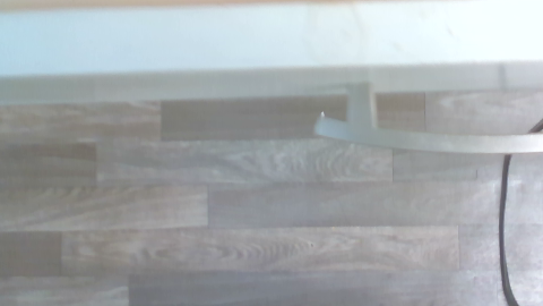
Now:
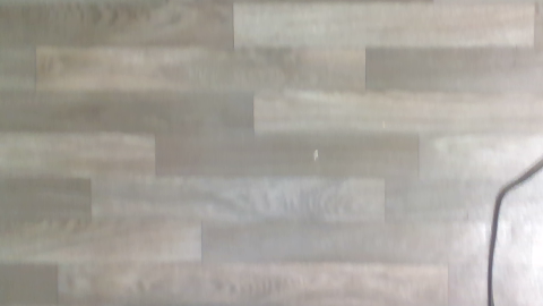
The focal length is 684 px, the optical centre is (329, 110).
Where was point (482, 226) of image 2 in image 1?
[492, 185]
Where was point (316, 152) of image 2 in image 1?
[322, 114]
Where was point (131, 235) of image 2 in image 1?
[136, 201]
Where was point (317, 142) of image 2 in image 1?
[323, 102]
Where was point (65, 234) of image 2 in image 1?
[69, 201]
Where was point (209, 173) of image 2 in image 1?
[215, 137]
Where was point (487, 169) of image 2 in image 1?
[494, 126]
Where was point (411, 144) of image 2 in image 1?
[417, 103]
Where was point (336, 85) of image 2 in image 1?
hidden
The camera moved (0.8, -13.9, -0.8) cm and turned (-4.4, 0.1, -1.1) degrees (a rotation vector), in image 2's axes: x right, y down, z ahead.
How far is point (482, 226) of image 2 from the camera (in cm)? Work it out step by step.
Match in image 1: (492, 185)
Lens distortion: small
Without the rotation = (492, 185) rotated by (4.4, -0.1, 1.1) degrees = (489, 135)
Parallax in y = 135 − 226 = -91 px
Pixels from centre = 135 − 110 = 25 px
Depth = (focal length × move down − pixels from centre × move ahead) / parallax = (684 × (-13.9) − 25 × (-0.8)) / (-91) = (-9507.6 − (-20)) / (-91) = -9487.6 / (-91) = 104.3 cm
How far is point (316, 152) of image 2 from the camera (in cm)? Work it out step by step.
Match in image 1: (322, 114)
Lens distortion: small
Without the rotation = (322, 114) rotated by (4.4, -0.1, 1.1) degrees = (321, 61)
Parallax in y = 61 − 152 = -91 px
Pixels from centre = 61 − 110 = -49 px
Depth = (focal length × move down − pixels from centre × move ahead) / parallax = (684 × (-13.9) − (-49) × (-0.8)) / (-91) = (-9507.6 − 39.2) / (-91) = -9546.8 / (-91) = 104.9 cm
